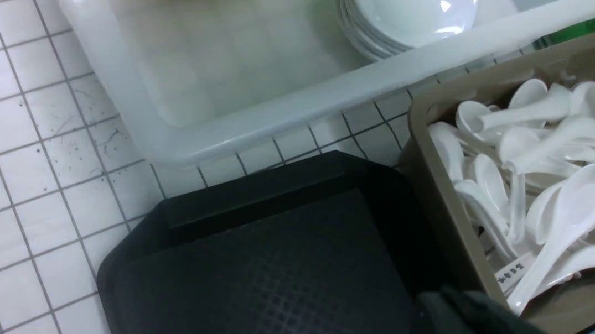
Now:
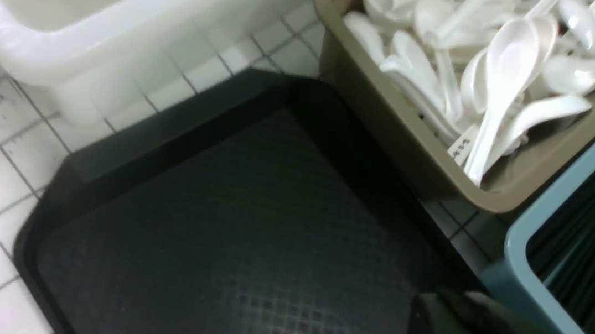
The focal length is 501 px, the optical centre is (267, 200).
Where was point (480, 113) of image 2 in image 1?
[540, 244]
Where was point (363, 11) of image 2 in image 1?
[453, 124]
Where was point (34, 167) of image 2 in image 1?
[130, 199]
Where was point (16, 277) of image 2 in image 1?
[95, 293]
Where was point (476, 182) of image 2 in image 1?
[518, 312]
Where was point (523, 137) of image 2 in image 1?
[577, 274]
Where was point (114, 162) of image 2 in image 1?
[198, 214]
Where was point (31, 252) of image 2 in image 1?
[112, 275]
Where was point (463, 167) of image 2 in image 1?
[511, 289]
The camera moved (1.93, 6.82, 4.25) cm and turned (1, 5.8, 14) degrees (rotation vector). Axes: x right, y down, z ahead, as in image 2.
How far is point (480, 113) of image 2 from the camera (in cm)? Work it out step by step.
Match in image 1: (540, 244)
Lens distortion: small
With the camera's turn undone = (540, 244) rotated by (-1, -5.8, -14) degrees = (481, 192)
Disparity in y = 192 - 113 = 79 px
Pixels from centre = 192 - 200 = -8 px
Depth = (focal length * move down - pixels from centre * move ahead) / disparity = (501 * 6.82 - (-8) * 4.25) / 79 = (3416.82 - (-34)) / 79 = 3450.82 / 79 = 43.7 cm
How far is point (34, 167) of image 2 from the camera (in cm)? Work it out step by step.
Match in image 1: (130, 199)
Lens distortion: small
With the camera's turn undone = (130, 199) rotated by (-1, -5.8, -14) degrees = (79, 248)
Disparity in y = 248 - 167 = 81 px
Pixels from centre = 248 - 200 = 48 px
Depth = (focal length * move down - pixels from centre * move ahead) / disparity = (501 * 6.82 - 48 * 4.25) / 81 = (3416.82 - 204) / 81 = 3212.82 / 81 = 39.7 cm
